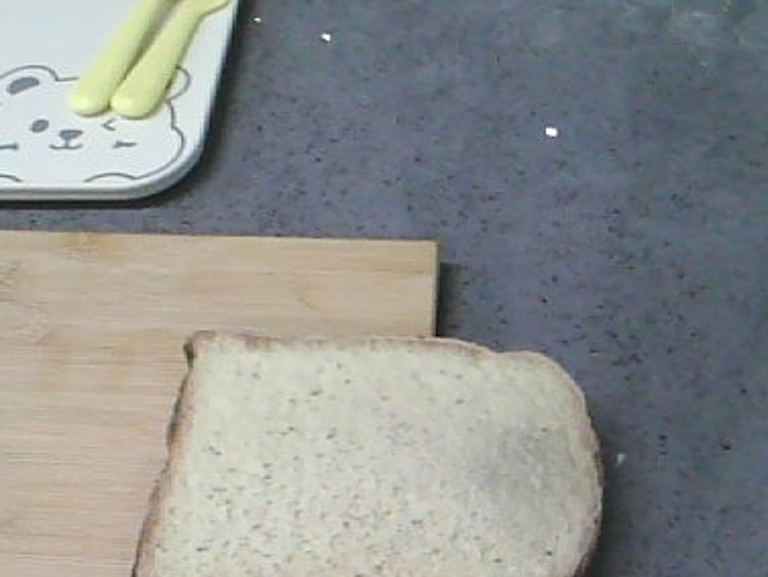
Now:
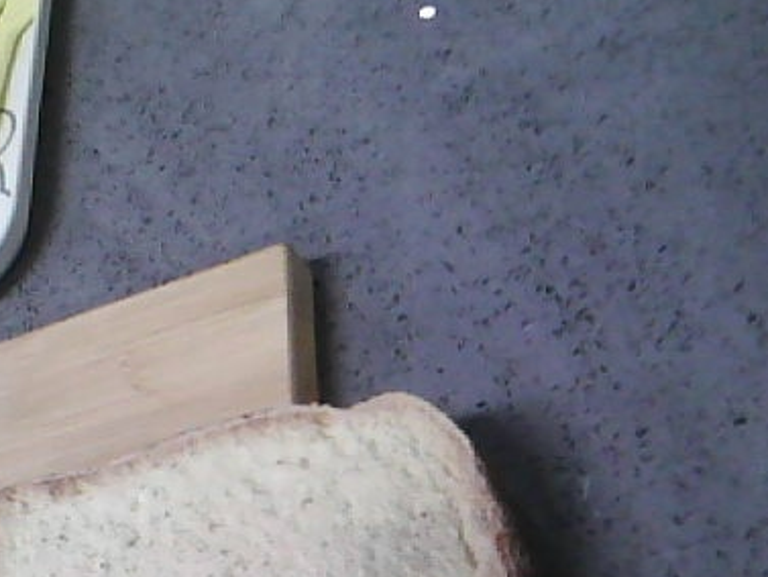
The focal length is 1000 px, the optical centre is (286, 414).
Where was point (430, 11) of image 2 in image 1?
[554, 131]
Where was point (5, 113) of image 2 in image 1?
[181, 70]
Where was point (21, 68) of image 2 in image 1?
[204, 42]
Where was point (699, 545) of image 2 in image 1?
[689, 510]
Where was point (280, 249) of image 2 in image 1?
[432, 244]
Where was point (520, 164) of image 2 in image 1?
[604, 252]
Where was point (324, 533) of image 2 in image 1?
[471, 423]
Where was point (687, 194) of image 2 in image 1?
[715, 308]
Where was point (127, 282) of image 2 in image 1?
[277, 230]
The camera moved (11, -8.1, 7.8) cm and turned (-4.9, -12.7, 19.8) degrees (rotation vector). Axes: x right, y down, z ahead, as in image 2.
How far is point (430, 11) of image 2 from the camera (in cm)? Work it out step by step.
Same point in image 1: (554, 131)
Lens distortion: small
Corrected for the turn = (554, 131) rotated by (4.9, 12.7, -19.8) degrees = (675, -113)
Disparity in x = 675 - 430 = 245 px
Pixels from centre = 675 - 286 = 389 px
Depth = (focal length × move right - pixels from centre × move ahead) / disparity = (1000 × 11 - 389 × 7.8) / 245 = (11000 - 3034.2) / 245 = 7965.8 / 245 = 32.5 cm
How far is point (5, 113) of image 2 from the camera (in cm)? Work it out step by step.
Same point in image 1: (181, 70)
Lens distortion: small
Corrected for the turn = (181, 70) rotated by (4.9, 12.7, -19.8) degrees = (271, -3)
Disparity in x = 271 - 5 = 266 px
Pixels from centre = 271 - 286 = -15 px
Depth = (focal length × move right - pixels from centre × move ahead) / disparity = (1000 × 11 - (-15) × 7.8) / 266 = (11000 - (-117)) / 266 = 11117 / 266 = 41.8 cm
